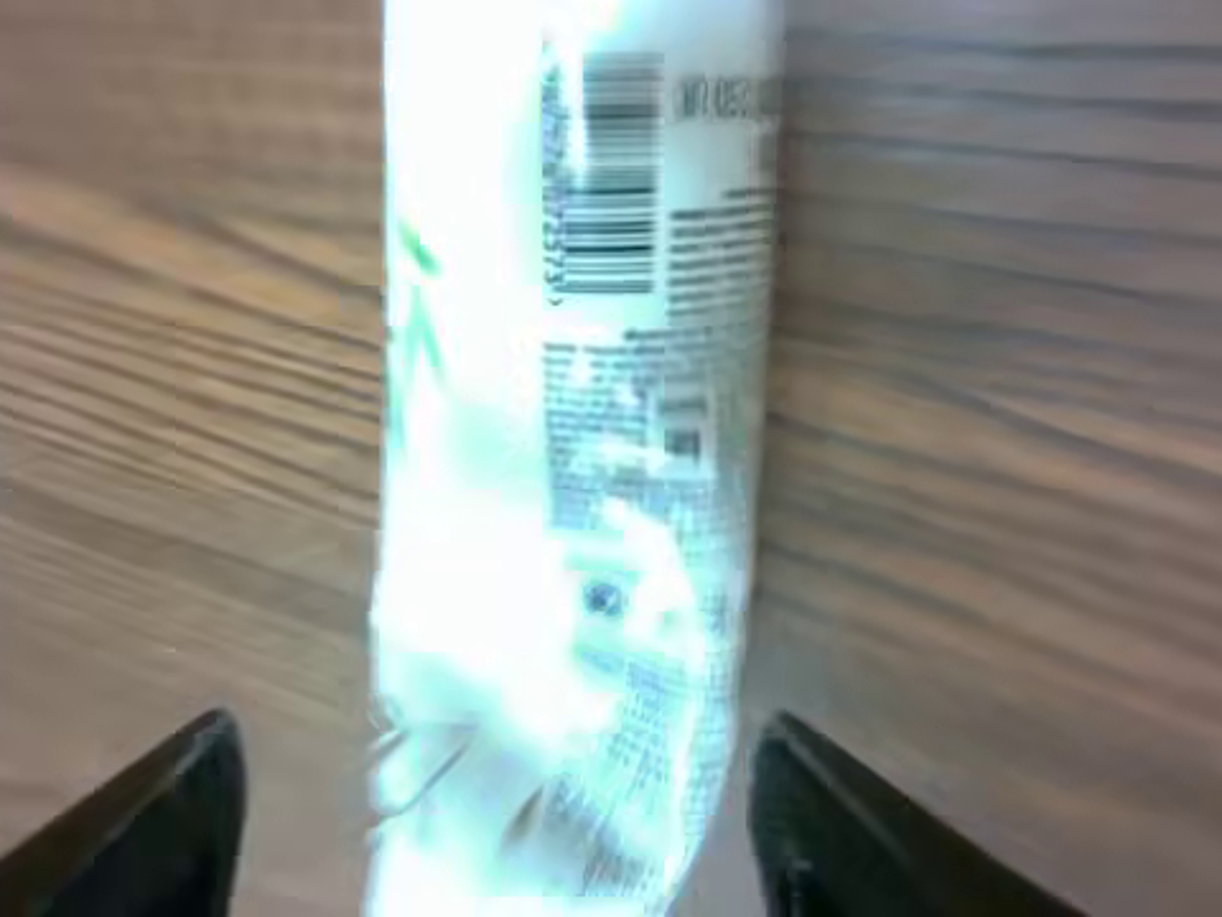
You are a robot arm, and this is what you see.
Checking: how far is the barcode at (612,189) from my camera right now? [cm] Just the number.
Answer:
9.0
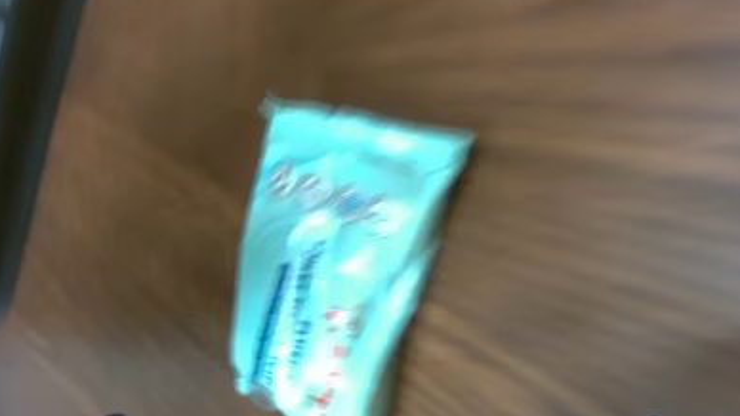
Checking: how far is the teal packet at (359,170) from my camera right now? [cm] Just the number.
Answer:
21.9
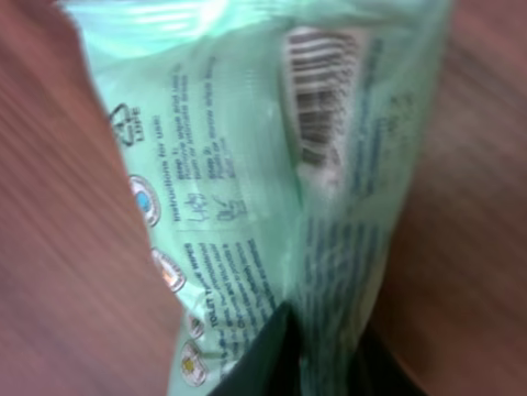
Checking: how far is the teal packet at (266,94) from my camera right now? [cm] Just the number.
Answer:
9.6
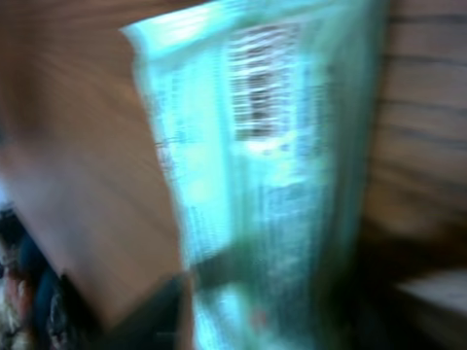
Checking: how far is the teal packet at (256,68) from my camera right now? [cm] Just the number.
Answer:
6.9
